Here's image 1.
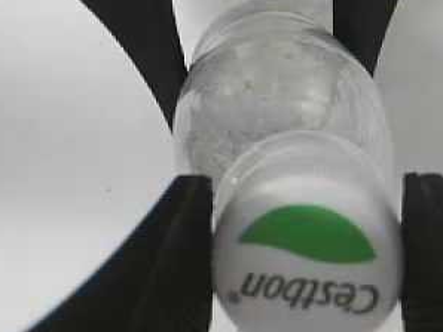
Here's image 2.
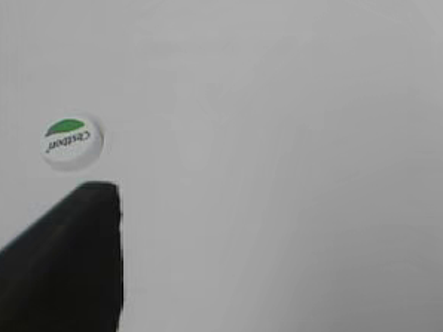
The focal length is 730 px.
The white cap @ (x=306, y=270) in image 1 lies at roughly 11 centimetres from the camera.
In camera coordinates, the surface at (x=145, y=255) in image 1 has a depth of 10 centimetres.
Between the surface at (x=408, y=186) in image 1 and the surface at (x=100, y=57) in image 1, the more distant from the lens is the surface at (x=100, y=57) in image 1.
